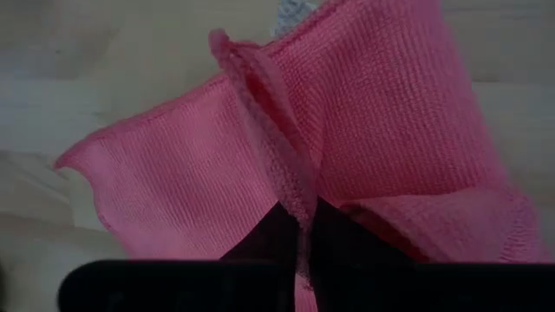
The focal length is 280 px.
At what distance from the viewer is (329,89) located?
0.116 metres

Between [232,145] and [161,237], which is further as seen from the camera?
[161,237]

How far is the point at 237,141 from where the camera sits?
0.419 ft

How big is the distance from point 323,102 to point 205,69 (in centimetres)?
6.1

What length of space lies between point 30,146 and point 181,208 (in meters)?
0.122

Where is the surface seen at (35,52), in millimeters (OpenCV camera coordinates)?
(-144, -63, 164)

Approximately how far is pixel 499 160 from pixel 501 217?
2.3 centimetres

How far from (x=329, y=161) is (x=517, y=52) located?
7.8 centimetres

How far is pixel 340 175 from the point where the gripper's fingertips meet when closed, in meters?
0.023

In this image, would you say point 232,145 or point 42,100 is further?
point 42,100

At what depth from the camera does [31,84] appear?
16.9 cm

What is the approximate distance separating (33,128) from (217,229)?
141 millimetres

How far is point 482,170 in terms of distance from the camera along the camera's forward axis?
0.107 metres

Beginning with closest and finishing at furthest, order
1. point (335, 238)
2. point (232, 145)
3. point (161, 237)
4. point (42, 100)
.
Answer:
point (335, 238) < point (232, 145) < point (161, 237) < point (42, 100)

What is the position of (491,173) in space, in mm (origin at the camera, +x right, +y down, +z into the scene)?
(82, 6, 107)

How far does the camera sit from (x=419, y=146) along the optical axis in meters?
0.110

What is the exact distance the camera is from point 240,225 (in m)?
0.134

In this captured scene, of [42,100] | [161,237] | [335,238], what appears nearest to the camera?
[335,238]

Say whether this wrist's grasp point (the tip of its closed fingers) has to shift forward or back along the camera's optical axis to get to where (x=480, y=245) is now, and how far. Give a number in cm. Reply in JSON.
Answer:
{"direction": "back", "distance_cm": 2.0}

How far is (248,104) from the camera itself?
11.1 cm

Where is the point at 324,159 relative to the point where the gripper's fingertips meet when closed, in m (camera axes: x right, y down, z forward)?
(0.009, -0.018, 0.012)

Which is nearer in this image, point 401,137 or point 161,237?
point 401,137

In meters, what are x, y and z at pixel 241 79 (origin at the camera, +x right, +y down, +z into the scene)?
(-0.015, -0.031, 0.111)

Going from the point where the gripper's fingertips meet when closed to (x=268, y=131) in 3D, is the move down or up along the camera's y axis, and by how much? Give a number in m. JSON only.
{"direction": "up", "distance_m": 0.029}

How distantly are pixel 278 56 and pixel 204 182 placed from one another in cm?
6.8

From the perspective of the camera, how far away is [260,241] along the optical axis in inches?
2.61

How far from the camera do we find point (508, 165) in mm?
107
